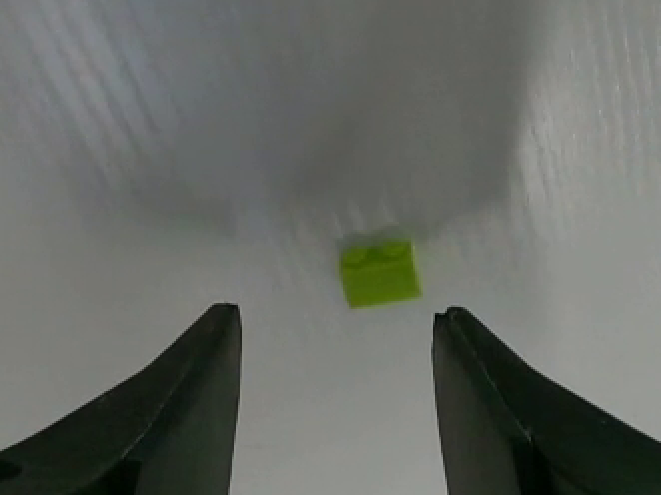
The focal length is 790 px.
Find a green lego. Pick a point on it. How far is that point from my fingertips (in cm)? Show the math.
Where the fingertips would meet: at (335, 321), depth ≈ 14.9 cm
Green lego: at (378, 272), depth ≈ 16.5 cm
Forward = object depth - fingertip depth = 16.5 - 14.9 = 1.6 cm
Right of the fingertips ≈ 0.9 cm
Down from the fingertips ≈ -0.8 cm
Distance = √(forward² + right² + down²) = √(1.6² + 0.9² + (-0.8)²) = 2.0 cm
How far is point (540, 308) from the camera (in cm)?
17.2
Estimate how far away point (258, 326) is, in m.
0.178
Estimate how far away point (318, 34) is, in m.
0.145
